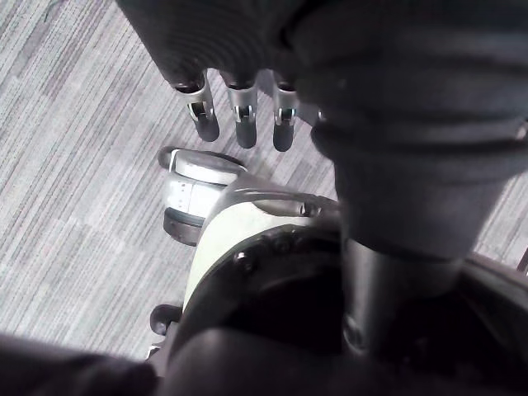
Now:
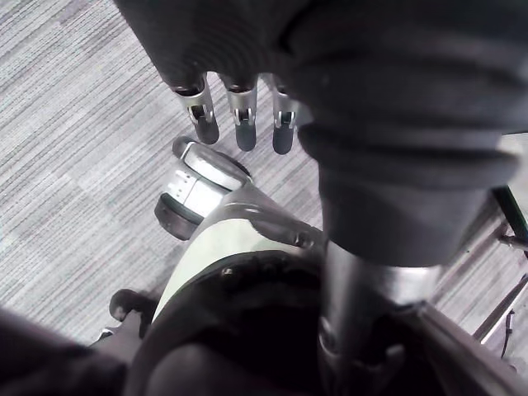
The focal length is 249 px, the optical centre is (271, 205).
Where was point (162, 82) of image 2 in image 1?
[127, 100]
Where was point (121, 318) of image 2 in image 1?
[164, 332]
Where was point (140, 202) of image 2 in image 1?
[147, 222]
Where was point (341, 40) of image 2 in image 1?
on the gripper
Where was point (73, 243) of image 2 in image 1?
[99, 278]
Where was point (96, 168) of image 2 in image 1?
[96, 203]
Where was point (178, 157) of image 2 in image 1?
[167, 168]
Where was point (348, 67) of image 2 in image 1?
on the gripper
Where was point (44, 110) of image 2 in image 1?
[31, 163]
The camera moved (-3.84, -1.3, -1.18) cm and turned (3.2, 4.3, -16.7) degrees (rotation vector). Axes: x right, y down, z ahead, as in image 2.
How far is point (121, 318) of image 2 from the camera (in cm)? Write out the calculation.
Match in image 1: (164, 332)
Lens distortion: small
Without the rotation = (164, 332) rotated by (-3.2, -4.3, 16.7) degrees = (101, 314)
Parallax in x = 101 − 121 = -20 px
Pixels from centre = 101 − 271 = -170 px
Depth = (focal length × move right − pixels from centre × move ahead) / parallax = (249 × (-3.84) − (-170) × (-1.18)) / (-20) = (-956.16 − 200.6) / (-20) = -1156.76 / (-20) = 57.8 cm
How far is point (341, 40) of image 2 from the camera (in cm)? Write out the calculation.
Match in image 1: it moves with the camera, so can't triangulate
Estimated depth ≈ 5.2 cm
